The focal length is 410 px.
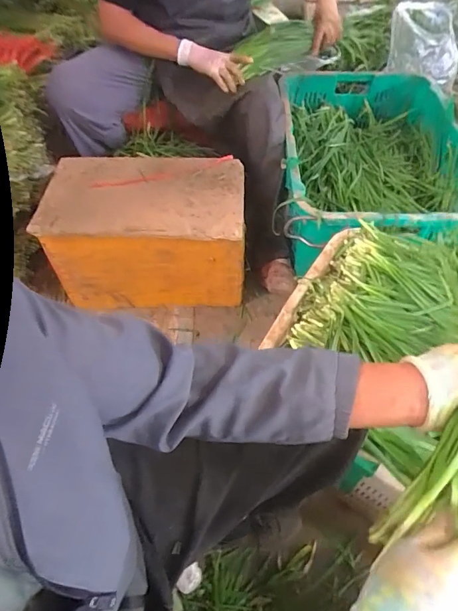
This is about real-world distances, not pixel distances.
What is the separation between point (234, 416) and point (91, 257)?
747 millimetres

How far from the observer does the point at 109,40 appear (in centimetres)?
111.2

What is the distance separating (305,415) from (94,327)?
0.22 metres

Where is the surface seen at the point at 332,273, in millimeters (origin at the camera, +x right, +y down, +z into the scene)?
(216, -67, 861)

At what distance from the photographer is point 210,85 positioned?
43.19 inches

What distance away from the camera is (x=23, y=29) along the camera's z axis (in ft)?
4.15

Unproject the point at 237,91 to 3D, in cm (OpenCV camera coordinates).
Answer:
(2.2, -56.8, 109.2)

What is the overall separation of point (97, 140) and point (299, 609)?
1287 mm

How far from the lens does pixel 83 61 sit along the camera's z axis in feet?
3.58

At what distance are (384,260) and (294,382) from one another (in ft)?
1.49

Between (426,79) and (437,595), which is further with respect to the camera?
(426,79)

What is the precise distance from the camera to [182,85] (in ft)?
3.62

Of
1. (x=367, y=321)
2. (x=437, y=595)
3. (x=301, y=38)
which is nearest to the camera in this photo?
(x=437, y=595)

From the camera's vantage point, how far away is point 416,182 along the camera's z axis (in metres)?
1.18

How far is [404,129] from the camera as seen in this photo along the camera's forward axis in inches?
50.33

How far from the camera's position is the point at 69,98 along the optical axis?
3.666ft

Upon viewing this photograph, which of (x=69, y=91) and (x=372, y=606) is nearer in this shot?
(x=372, y=606)

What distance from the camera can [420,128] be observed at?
1.25 m

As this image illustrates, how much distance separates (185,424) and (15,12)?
1500mm

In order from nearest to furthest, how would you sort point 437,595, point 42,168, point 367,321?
1. point 437,595
2. point 367,321
3. point 42,168

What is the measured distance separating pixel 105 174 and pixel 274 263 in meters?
0.50

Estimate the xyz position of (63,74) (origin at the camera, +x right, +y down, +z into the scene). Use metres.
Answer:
(-0.443, -0.617, 1.101)

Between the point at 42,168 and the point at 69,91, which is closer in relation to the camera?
the point at 69,91
